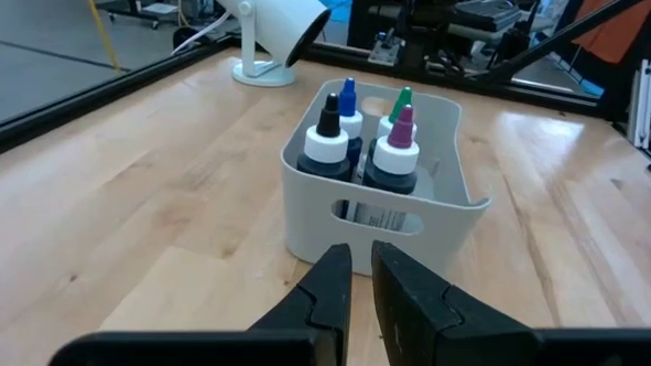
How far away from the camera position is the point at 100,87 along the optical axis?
44.7cm

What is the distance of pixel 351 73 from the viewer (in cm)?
69.0

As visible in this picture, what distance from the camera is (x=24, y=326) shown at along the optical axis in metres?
0.205

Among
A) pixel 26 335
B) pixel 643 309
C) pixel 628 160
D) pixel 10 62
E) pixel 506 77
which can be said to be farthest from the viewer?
pixel 10 62

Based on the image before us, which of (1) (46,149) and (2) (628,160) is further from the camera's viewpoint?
(2) (628,160)

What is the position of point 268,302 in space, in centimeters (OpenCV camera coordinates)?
(-3.9, 8.1, 24.1)

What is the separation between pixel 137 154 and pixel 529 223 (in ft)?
1.327

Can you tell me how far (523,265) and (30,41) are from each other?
12.532ft

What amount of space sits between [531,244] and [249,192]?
268 millimetres

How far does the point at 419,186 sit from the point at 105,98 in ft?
1.310

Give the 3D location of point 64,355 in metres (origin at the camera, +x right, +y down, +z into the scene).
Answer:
(-0.026, 0.017, 0.035)

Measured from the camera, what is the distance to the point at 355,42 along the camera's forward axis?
1088mm

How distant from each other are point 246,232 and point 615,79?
692mm

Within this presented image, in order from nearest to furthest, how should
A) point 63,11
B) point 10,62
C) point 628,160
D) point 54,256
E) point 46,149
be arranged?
point 54,256
point 46,149
point 628,160
point 10,62
point 63,11

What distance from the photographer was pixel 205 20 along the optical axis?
3.415 meters

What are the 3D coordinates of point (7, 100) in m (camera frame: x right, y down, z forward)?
(-1.847, -0.475, 2.053)

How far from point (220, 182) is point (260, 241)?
9.0 cm

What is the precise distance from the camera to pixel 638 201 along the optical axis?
0.419m

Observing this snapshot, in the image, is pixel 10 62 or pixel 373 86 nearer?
pixel 373 86

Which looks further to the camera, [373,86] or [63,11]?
[63,11]

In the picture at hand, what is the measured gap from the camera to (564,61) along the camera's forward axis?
382.0cm

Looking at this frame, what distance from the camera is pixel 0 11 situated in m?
3.372

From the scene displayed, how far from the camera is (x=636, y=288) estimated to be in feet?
0.977
